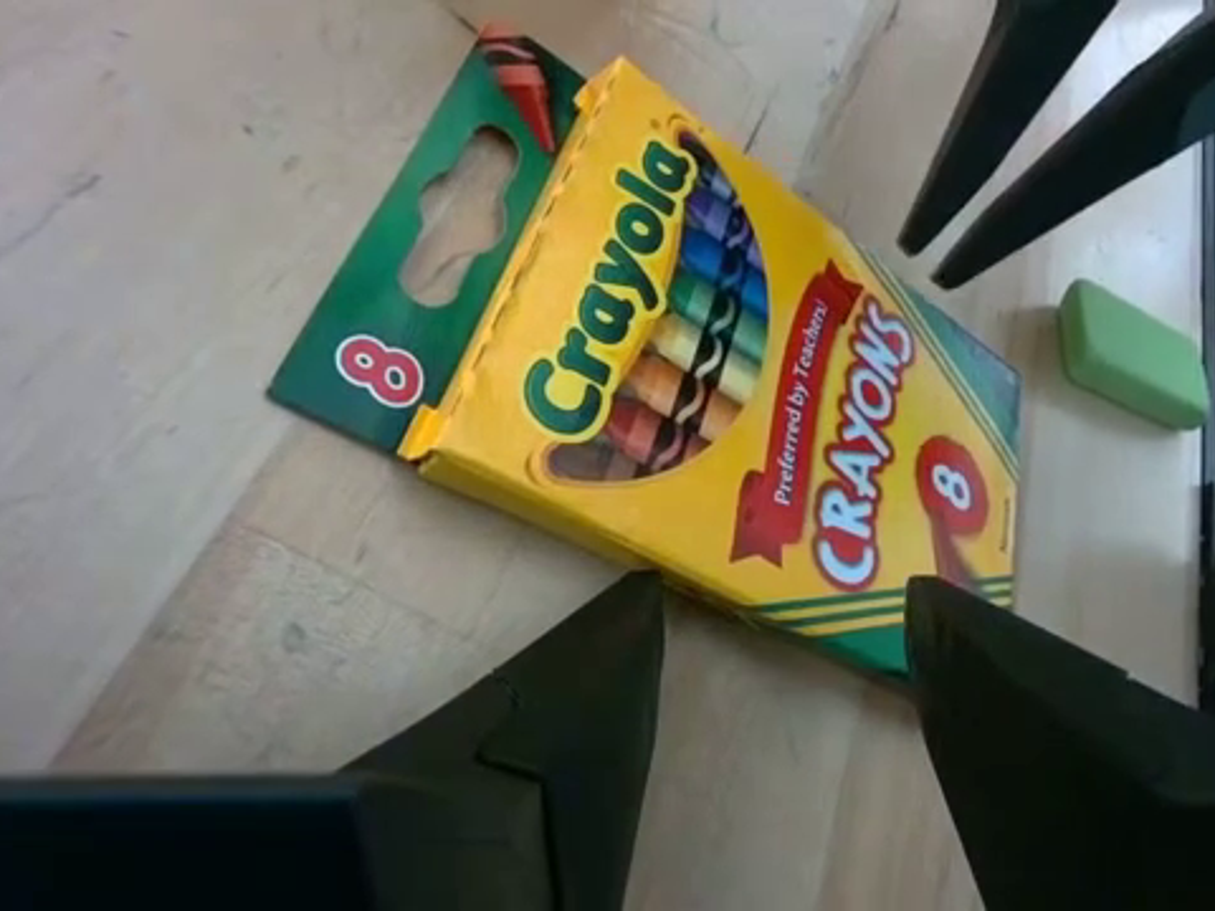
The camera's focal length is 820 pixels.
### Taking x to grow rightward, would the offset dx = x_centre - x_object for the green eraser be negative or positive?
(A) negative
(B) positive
(A) negative

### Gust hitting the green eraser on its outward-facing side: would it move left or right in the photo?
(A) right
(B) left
(B) left

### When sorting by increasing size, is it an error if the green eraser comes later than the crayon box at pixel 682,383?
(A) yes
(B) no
(A) yes

